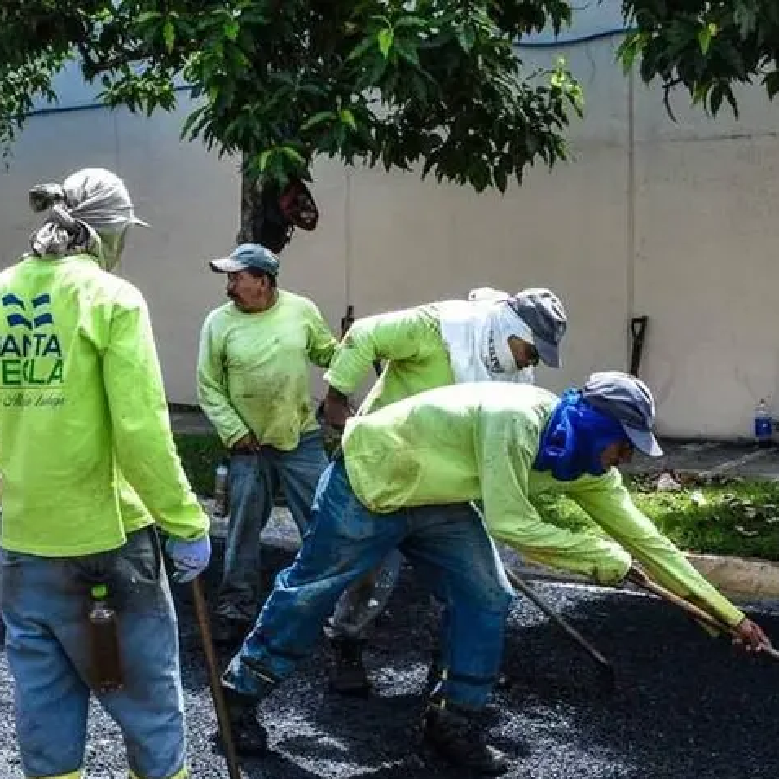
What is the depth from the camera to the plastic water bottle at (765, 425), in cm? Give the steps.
Opposite edges: (764, 398), (764, 446)
Real size across the view ≈ 34.6 cm
Size in the image = 446 − 398 = 48 px
Focal length ≈ 1510 px
Distance = focal length × real size ÷ size in the image = 1510 × 34.6 ÷ 48 = 1088.5 cm
